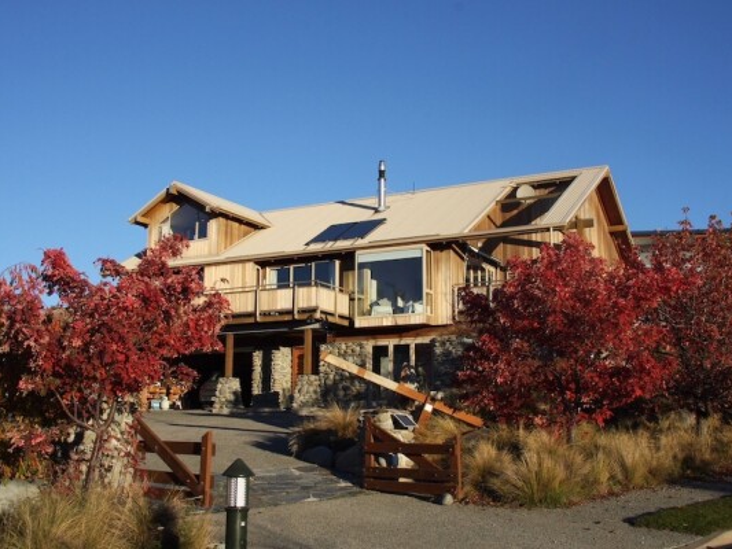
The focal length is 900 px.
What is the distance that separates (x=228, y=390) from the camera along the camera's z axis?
28.9 metres

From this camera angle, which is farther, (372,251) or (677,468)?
(372,251)

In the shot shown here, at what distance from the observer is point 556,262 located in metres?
16.0

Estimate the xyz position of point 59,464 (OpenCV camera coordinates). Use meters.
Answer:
(-4.13, 2.57, 12.23)

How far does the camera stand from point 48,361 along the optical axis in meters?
11.0

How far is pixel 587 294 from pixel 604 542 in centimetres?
551

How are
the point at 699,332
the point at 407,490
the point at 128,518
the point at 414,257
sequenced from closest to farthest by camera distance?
the point at 128,518 < the point at 407,490 < the point at 699,332 < the point at 414,257

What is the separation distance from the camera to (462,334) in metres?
25.9

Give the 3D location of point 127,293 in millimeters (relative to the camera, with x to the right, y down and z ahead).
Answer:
(-3005, 233, 11383)

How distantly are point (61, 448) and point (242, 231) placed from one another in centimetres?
2290

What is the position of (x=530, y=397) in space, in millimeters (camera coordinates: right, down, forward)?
(2928, 2184, 16047)

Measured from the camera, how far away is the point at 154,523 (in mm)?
10224

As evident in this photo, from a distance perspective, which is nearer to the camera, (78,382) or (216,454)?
(78,382)

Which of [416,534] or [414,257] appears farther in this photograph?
[414,257]

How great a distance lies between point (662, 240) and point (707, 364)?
269 centimetres

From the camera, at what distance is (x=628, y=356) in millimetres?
15297

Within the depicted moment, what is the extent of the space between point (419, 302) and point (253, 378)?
23.2 feet

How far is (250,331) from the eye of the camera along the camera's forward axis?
30146 millimetres

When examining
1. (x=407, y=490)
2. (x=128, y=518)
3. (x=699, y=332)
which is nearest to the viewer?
(x=128, y=518)

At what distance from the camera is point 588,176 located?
3107 centimetres

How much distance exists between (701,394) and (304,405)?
13272 mm

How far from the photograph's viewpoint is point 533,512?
1268 cm

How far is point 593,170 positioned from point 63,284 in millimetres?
23299
